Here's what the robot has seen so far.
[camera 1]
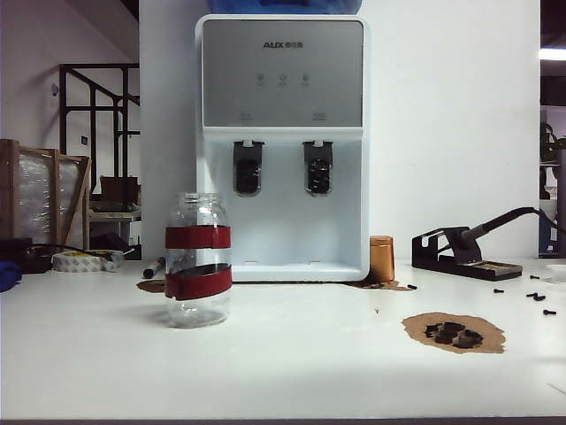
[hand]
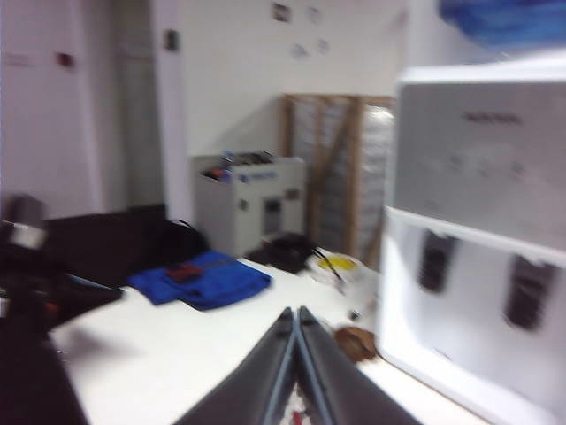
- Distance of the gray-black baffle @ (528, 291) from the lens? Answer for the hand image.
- Around 41 centimeters
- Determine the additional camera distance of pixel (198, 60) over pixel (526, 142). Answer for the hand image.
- Around 182 centimeters
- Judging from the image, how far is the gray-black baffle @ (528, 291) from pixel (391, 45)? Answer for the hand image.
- Around 327 centimeters
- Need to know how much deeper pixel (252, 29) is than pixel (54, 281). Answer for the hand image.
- Around 197 centimeters
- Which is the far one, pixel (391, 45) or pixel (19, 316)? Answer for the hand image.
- Pixel (391, 45)
